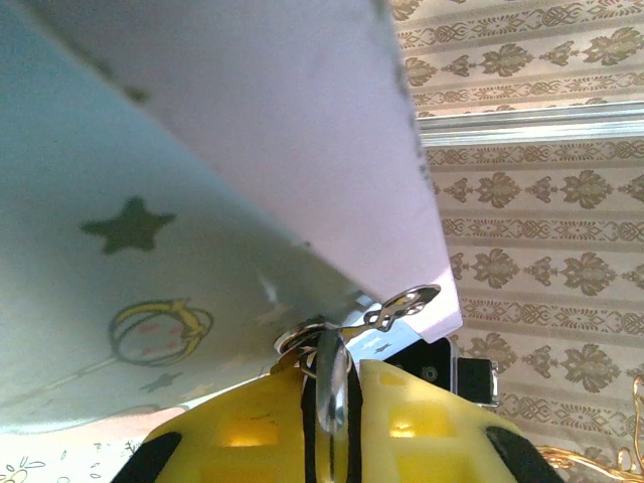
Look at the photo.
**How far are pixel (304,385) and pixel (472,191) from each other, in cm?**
roughly 68.9 centimetres

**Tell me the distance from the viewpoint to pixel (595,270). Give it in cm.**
roughly 59.8 centimetres

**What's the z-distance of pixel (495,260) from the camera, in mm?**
roughly 655 millimetres

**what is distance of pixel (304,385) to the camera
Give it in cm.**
roughly 8.0 centimetres

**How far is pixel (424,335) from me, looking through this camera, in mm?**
roughly 136 millimetres

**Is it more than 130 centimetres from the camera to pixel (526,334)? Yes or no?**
no

